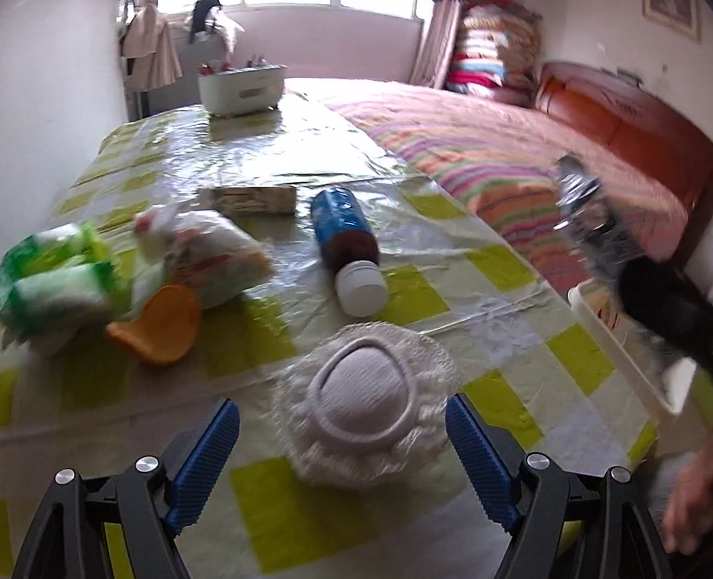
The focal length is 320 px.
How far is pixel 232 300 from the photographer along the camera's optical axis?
0.211 m

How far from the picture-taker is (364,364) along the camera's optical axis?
13.5 centimetres

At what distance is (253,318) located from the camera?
0.659 feet

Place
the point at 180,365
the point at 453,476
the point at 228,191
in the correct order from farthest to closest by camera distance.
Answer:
the point at 228,191 > the point at 180,365 > the point at 453,476

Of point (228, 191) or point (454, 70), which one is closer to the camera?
point (228, 191)

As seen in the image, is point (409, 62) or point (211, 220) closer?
point (211, 220)

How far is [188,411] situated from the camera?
0.482ft

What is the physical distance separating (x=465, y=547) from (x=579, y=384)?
0.145 metres

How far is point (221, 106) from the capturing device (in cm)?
60.6

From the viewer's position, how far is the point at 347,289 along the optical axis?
0.632 feet

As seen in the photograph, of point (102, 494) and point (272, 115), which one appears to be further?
point (272, 115)

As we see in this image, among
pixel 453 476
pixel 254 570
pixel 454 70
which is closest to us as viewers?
pixel 254 570

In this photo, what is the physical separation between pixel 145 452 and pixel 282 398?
0.277 ft

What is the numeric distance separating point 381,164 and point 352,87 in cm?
91.6

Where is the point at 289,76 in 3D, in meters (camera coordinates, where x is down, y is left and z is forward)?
(-1.826, 0.535, 2.220)

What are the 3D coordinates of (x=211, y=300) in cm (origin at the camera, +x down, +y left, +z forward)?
(0.6, 9.3, 18.9)

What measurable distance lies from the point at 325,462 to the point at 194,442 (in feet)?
0.187

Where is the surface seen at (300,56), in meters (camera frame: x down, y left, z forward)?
(-1.987, 0.441, 2.127)

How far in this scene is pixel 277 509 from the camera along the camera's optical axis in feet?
0.382

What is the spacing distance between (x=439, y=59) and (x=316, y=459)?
3191 millimetres

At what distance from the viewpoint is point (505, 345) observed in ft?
0.672

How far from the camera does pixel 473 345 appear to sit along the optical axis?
202 mm

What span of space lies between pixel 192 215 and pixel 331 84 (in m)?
1.251
